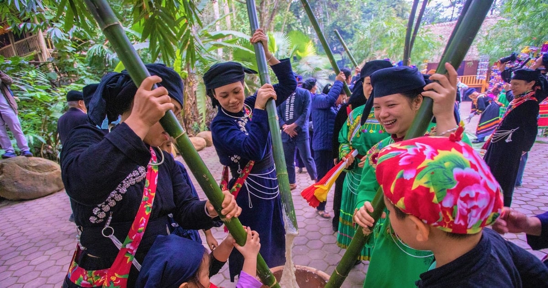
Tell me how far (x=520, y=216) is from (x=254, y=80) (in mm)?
8827

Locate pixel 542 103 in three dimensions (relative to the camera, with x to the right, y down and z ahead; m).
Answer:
(6.98, -1.06, 6.66)

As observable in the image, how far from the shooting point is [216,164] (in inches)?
305

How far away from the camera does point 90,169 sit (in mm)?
881

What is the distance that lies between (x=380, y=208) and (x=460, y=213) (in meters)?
0.44

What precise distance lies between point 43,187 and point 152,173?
6.65 m

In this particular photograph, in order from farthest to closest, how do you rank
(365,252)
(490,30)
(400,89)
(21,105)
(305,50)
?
(305,50), (490,30), (21,105), (365,252), (400,89)

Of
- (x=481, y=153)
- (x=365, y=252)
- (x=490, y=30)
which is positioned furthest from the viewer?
(x=490, y=30)

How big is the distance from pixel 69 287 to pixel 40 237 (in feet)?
13.7

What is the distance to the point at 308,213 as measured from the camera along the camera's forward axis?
4.49 metres

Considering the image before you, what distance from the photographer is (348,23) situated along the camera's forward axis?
74.7ft

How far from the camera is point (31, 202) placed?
18.8ft

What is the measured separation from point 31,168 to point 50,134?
1.59 m

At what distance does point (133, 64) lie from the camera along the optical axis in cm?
84

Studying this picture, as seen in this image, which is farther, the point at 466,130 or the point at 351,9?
the point at 351,9

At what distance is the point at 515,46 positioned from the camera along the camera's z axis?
7812mm

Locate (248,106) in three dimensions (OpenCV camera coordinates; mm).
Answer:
(-239, -344, 2371)

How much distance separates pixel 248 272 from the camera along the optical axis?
4.17 ft

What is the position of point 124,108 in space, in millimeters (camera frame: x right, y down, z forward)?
(-683, -162, 1174)

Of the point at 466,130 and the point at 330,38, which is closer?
the point at 466,130

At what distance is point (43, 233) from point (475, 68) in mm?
25231

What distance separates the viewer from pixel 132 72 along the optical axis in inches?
33.5

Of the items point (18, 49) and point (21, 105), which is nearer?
point (21, 105)
